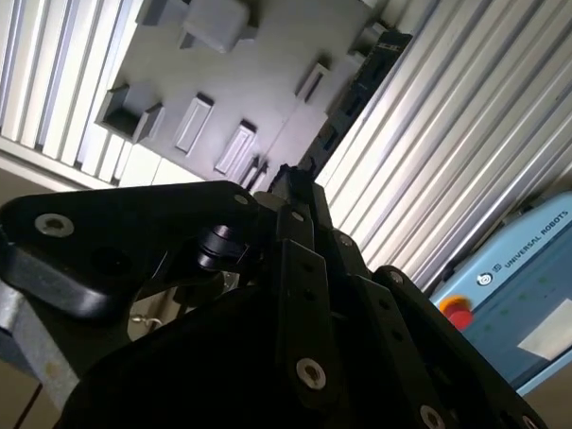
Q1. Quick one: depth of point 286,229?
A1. 11 centimetres

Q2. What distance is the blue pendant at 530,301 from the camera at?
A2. 43 centimetres

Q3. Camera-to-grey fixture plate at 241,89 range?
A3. 34 centimetres

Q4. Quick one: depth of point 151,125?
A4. 35 centimetres

